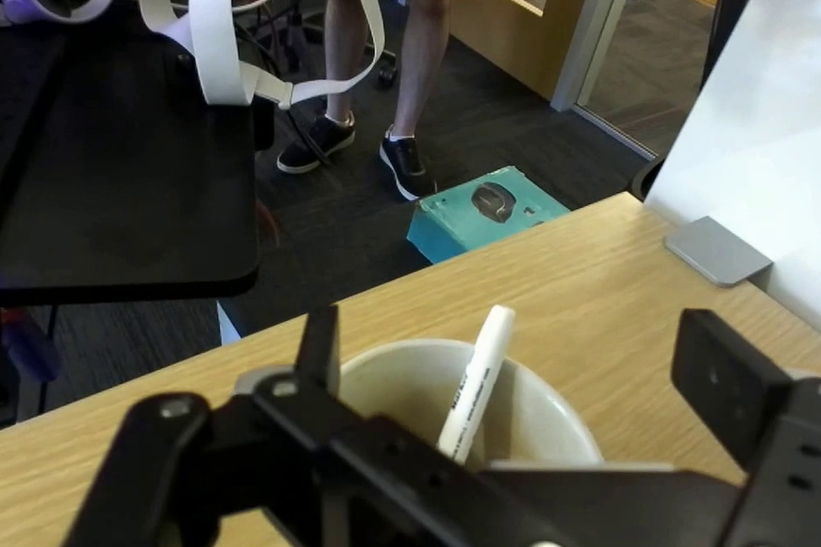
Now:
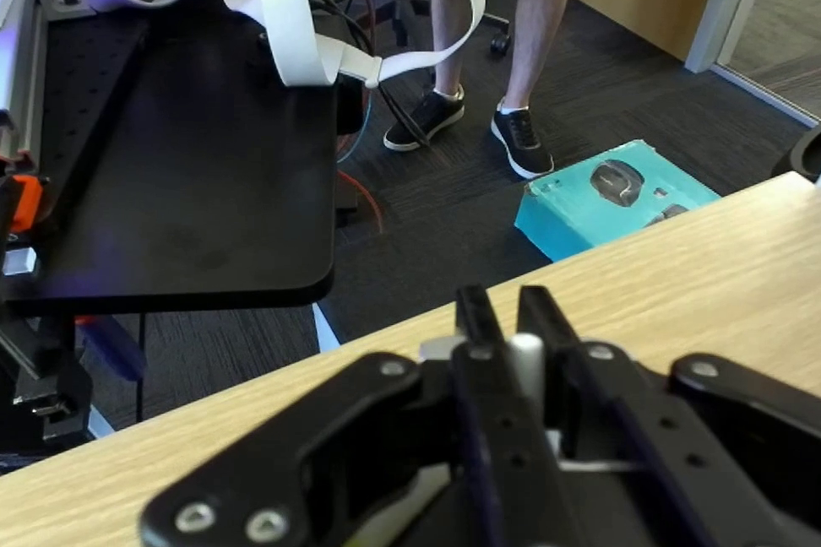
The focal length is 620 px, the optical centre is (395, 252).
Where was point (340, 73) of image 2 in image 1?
[256, 95]
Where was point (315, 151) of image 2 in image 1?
[237, 163]
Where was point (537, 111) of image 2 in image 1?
[422, 140]
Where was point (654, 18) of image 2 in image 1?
[524, 60]
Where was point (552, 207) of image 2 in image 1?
[440, 222]
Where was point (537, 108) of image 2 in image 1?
[422, 137]
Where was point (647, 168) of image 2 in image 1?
[518, 190]
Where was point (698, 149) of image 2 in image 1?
[562, 179]
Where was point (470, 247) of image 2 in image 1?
[367, 258]
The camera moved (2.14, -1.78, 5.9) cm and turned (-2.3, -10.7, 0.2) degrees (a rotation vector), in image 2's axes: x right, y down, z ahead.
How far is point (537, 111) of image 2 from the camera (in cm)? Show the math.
In image 1: (422, 140)
Lens distortion: small
With the camera's turn undone = (422, 140) rotated by (2.3, 10.7, -0.2) degrees = (541, 110)
Shift in x = 541 - 537 = 4 px, too small to triangulate
Estimated depth ≈ 181.7 cm
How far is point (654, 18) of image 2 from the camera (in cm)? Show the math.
In image 1: (524, 60)
Lens distortion: small
With the camera's turn undone = (524, 60) rotated by (2.3, 10.7, -0.2) degrees = (653, 19)
Shift in x = 653 - 654 = -1 px, too small to triangulate
Estimated depth ≈ 201.6 cm
